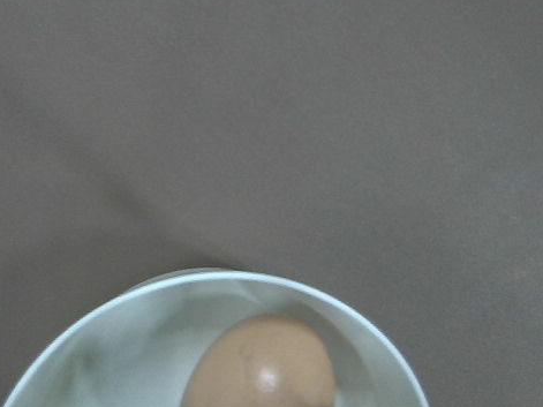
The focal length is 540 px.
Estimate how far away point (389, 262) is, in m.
0.186
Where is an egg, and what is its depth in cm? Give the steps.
Position in the image: (261, 372)
Edge pixels: (194, 372), (333, 372)
Apparent span = 333 - 194 = 139 px
Physical span: about 4.0 cm
Depth = focal length * physical span / apparent span = 540 * 4.0 / 139 = 15.5 cm
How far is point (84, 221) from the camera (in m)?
0.173
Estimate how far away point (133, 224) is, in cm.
17.4
